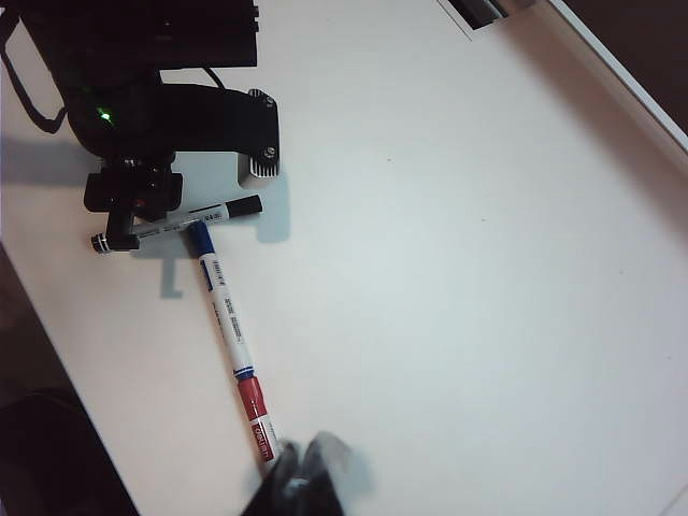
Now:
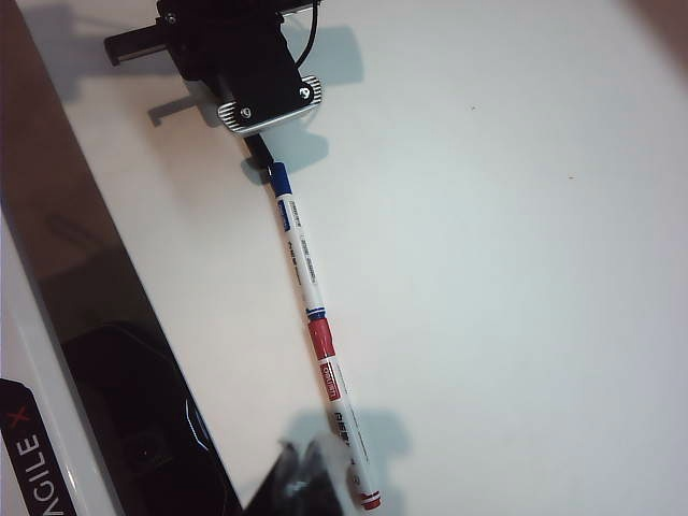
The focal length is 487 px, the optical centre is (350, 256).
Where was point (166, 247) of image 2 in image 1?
[83, 318]
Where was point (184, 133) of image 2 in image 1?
hidden
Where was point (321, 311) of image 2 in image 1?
[250, 370]
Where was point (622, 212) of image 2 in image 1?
[530, 247]
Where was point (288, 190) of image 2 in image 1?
[211, 249]
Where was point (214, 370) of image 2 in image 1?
[140, 443]
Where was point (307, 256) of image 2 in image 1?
[232, 315]
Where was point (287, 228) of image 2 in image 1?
[210, 288]
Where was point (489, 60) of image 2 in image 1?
[399, 113]
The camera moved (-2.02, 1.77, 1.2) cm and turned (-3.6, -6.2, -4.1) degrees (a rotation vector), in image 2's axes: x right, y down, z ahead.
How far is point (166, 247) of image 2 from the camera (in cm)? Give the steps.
Same point in image 1: (83, 318)
Lens distortion: small
Corrected for the turn = (83, 318) rotated by (3.6, 6.2, 4.1) degrees = (147, 268)
Disparity in y = 268 − 247 = 21 px
Pixels from centre = 268 − 256 = 12 px
Depth = (focal length × move down − pixels from centre × move ahead) / disparity = (487 × 1.77 − 12 × 1.2) / 21 = (861.99 − 14.4) / 21 = 847.59 / 21 = 40.4 cm
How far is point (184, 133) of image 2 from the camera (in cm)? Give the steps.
Same point in image 1: hidden, so can't triangulate
Estimated depth ≈ 44.3 cm
